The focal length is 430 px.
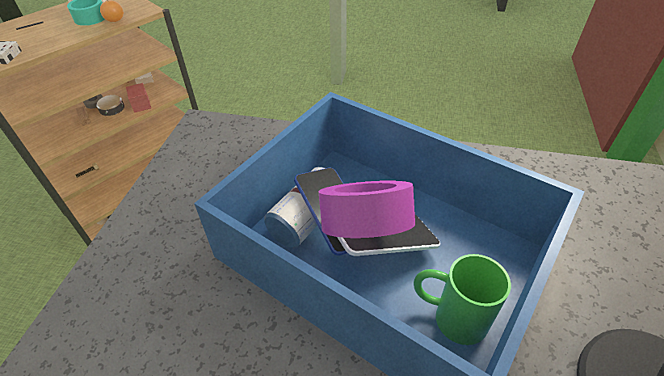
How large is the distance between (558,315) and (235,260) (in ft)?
1.427

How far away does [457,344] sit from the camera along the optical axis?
21.11 inches

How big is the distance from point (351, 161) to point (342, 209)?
299 millimetres

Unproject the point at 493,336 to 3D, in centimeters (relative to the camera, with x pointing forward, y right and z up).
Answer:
(54.3, 20.4, -18.7)

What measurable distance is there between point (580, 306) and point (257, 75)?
2.263 meters

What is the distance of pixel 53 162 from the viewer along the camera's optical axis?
135.4 cm

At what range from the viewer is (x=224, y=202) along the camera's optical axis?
22.92 inches

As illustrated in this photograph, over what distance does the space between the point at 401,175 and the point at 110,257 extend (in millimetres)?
472

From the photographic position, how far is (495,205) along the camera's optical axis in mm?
639

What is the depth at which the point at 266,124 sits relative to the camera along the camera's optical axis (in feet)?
2.794

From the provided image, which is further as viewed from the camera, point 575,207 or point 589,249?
point 589,249

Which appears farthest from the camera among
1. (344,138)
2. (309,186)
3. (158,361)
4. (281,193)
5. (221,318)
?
(344,138)

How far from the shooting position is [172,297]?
59.1 cm

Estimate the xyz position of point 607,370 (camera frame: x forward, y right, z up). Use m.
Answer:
(0.497, 0.317, -0.210)

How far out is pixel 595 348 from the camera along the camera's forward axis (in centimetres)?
51.5

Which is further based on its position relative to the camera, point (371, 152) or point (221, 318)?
point (371, 152)

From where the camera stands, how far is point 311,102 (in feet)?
7.680
